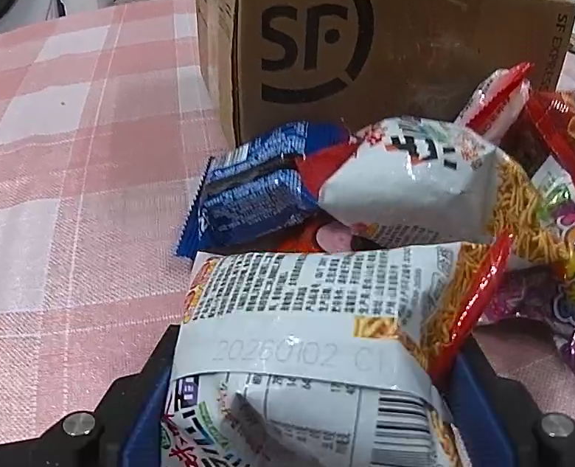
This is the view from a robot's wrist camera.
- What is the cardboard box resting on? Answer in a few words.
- On the pink checked cloth.
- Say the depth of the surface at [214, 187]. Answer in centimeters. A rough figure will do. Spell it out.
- Twenty-one centimetres.
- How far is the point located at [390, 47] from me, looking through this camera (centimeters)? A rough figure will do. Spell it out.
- Twenty-one centimetres.
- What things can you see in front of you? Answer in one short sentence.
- I see several shiny wrapped packets, a brown cardboard box and a pink and white checked cloth.
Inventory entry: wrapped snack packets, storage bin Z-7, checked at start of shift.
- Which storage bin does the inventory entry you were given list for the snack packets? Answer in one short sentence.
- The entry lists storage bin Z-7.
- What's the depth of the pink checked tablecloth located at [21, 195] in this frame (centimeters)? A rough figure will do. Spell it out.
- Twenty-five centimetres.
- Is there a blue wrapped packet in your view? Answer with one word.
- Yes
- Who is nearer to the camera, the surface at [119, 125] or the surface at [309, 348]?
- The surface at [309, 348].
